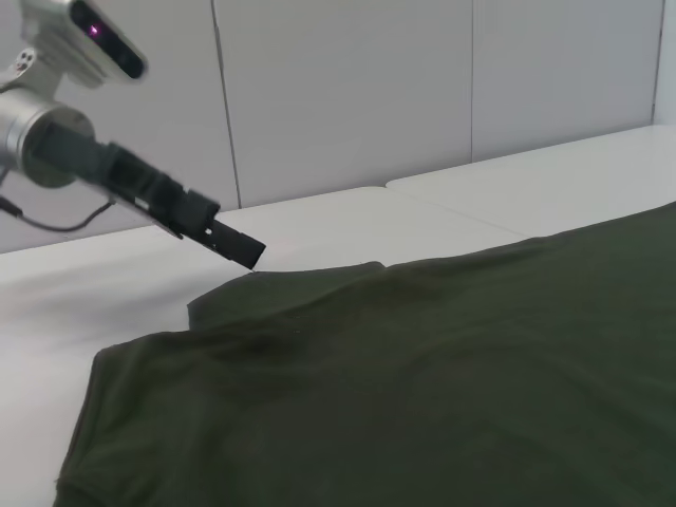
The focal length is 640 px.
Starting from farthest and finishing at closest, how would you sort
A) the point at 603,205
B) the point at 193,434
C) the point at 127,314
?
the point at 603,205, the point at 127,314, the point at 193,434

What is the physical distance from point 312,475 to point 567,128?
912mm

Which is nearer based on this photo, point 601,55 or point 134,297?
point 134,297

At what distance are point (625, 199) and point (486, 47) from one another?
342mm

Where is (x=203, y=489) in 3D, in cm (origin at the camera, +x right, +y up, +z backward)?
(-6.9, -11.6, -31.8)

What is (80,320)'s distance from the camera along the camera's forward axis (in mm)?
551

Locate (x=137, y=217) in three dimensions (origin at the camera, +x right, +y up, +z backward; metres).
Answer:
(-0.256, 0.047, -0.797)

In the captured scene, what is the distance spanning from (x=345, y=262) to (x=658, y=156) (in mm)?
564

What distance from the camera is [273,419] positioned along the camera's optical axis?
0.371m

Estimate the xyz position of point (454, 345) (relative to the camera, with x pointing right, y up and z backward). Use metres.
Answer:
(0.076, -0.063, -0.441)

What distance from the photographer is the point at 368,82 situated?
0.893 metres

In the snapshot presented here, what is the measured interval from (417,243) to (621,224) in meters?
0.205

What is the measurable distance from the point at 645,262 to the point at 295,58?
0.501m

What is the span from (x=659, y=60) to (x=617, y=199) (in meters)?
0.504

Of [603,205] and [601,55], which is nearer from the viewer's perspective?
[603,205]

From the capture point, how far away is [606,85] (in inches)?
42.97

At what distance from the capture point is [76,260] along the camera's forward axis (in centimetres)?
70.0

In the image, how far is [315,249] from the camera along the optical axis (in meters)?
0.678

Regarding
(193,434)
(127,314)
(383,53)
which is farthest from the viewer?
(383,53)

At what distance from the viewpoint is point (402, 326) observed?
1.545 feet

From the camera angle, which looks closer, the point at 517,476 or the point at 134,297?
the point at 517,476

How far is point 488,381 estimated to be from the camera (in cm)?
39.7

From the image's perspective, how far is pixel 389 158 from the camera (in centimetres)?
94.4
